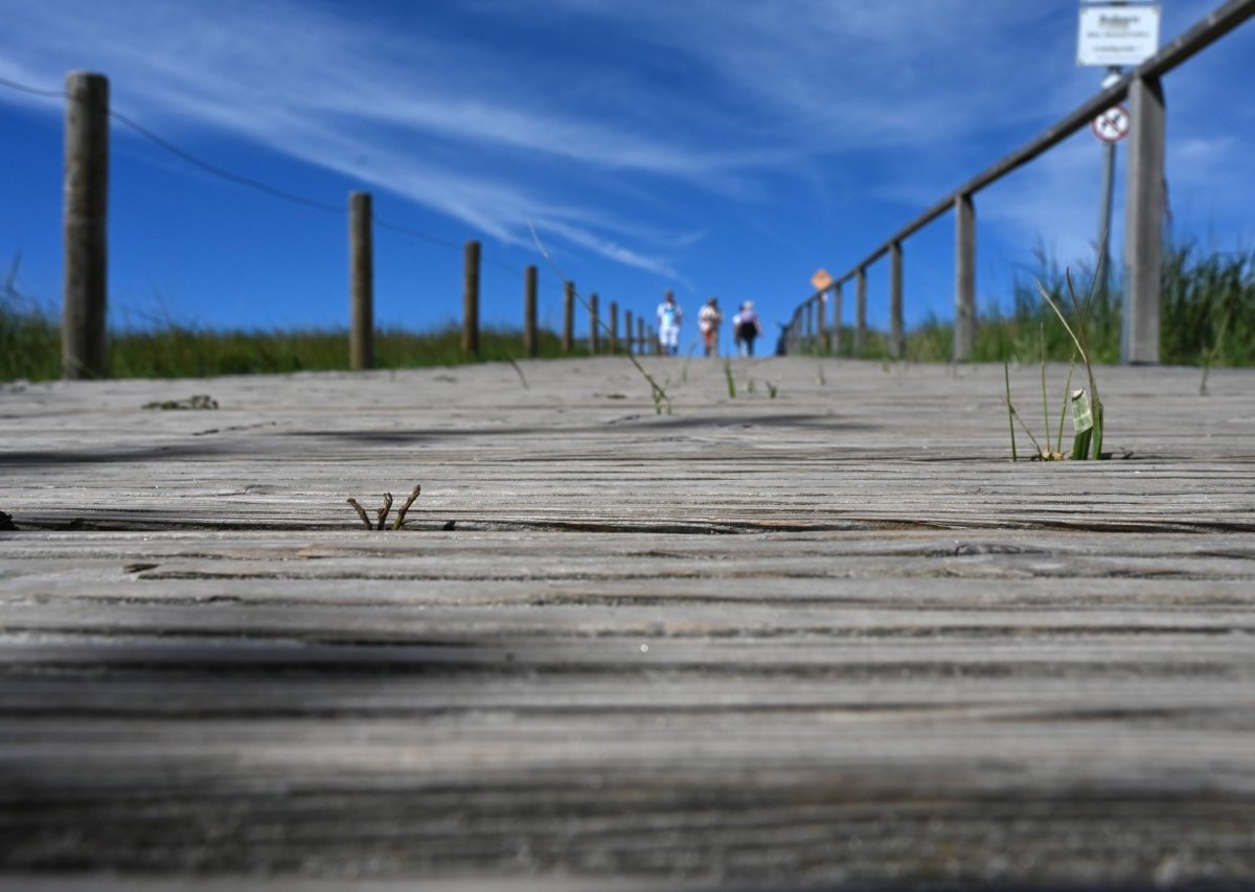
closer to viewer the spot at x=287, y=706 vs the wooden post seen at x=84, y=227: The spot at x=287, y=706
the spot at x=1097, y=698 camera distance: 1.63 metres
direct distance the spot at x=743, y=705–the wooden post seen at x=84, y=227: 3.44 metres
estimated depth of the spot at x=27, y=677: 1.65 metres
the spot at x=743, y=705 depth from viewpoint: 1.63 metres
the spot at x=1097, y=698 / the spot at x=27, y=677 distance: 1.23 metres
